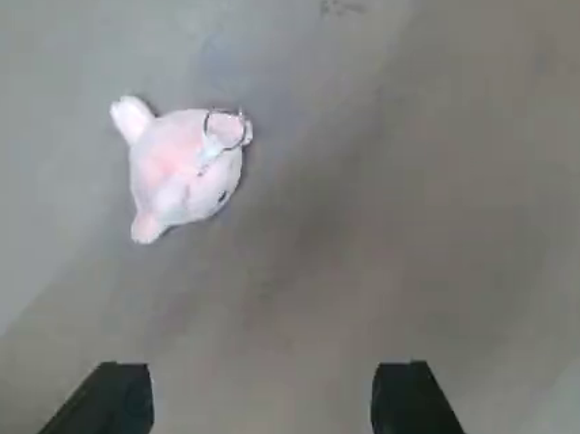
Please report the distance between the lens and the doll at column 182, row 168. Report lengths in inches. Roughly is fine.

12

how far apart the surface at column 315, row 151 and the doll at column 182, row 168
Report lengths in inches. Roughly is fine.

5

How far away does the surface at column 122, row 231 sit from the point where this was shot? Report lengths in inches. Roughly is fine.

16

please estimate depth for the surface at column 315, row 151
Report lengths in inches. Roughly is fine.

16

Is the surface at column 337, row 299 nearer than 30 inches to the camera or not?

yes

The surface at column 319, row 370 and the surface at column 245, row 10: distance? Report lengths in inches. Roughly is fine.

11

